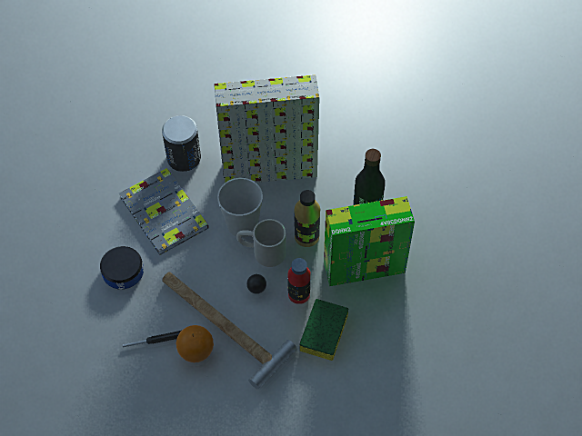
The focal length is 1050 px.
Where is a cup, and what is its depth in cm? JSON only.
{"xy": [240, 202], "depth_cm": 217.6}
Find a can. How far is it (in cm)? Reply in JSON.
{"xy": [181, 143], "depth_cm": 216.9}
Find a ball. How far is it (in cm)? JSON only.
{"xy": [256, 283], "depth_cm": 207.2}
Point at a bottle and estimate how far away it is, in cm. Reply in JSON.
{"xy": [299, 282], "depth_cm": 201.6}
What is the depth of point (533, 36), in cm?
245.8
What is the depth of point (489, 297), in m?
2.096
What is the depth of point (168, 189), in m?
2.218
